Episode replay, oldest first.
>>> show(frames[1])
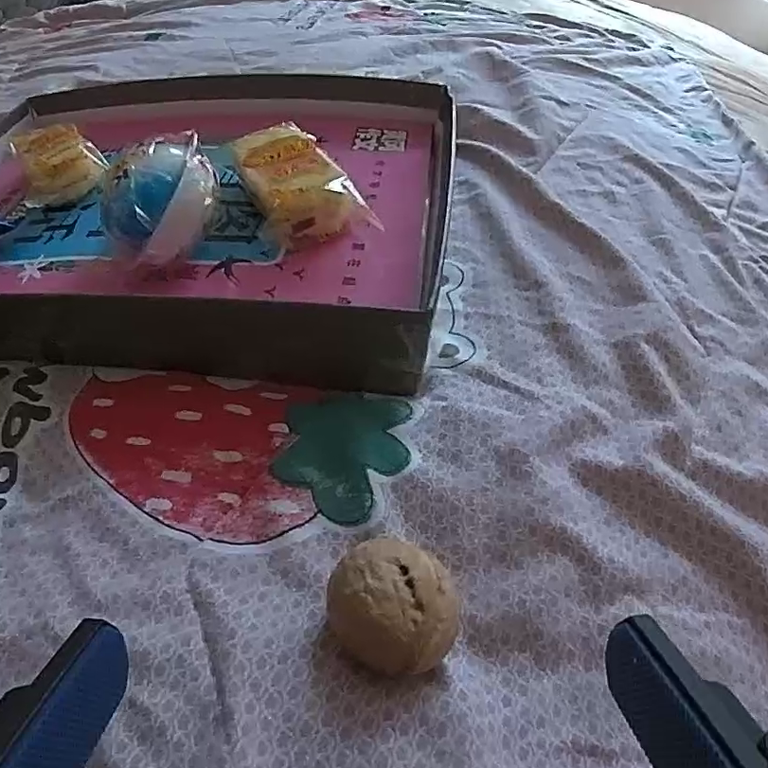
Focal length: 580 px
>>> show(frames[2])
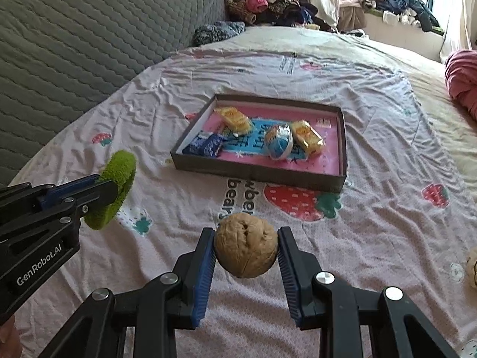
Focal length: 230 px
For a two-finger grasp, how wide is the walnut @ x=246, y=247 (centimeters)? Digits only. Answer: 3
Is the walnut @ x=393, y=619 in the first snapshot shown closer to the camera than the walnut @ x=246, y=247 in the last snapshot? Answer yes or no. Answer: No.
